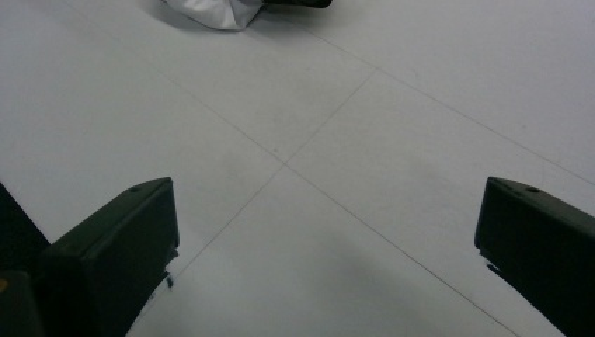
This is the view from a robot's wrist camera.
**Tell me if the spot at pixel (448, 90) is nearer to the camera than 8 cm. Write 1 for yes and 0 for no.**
0

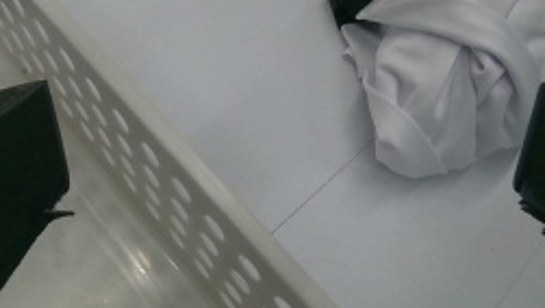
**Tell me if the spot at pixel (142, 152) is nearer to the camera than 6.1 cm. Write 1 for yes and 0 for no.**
0

